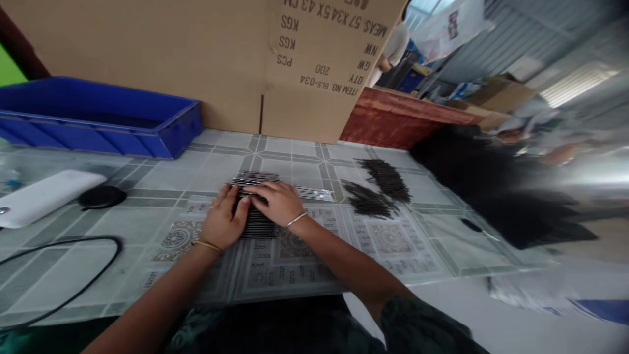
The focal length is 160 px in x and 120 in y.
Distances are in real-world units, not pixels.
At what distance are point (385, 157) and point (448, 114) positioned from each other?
347 mm

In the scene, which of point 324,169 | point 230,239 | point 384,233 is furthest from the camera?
point 324,169

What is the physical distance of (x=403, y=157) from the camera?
830mm

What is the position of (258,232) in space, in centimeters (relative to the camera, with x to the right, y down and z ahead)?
(-10.9, 15.7, 34.9)

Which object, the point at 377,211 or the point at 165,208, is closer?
the point at 165,208

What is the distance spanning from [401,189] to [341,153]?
310mm

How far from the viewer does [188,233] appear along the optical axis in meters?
0.32

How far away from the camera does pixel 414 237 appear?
0.45 metres

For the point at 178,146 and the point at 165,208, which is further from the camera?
the point at 178,146

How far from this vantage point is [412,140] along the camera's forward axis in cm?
82.1

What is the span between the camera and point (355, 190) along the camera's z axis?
0.53 m

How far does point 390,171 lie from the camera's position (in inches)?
25.03

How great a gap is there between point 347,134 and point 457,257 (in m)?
0.70

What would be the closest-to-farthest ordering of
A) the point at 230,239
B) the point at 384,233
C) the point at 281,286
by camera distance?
1. the point at 230,239
2. the point at 281,286
3. the point at 384,233

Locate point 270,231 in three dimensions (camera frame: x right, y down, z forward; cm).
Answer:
(-8.4, 15.8, 35.6)

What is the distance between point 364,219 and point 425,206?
294mm

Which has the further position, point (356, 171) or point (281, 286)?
point (356, 171)

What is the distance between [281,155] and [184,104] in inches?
13.67

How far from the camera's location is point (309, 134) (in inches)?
27.14

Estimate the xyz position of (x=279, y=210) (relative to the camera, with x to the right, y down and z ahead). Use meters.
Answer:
(-0.052, 0.076, 0.289)

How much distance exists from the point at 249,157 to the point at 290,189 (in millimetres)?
283

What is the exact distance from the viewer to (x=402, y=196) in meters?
0.56

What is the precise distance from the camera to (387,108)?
0.65m
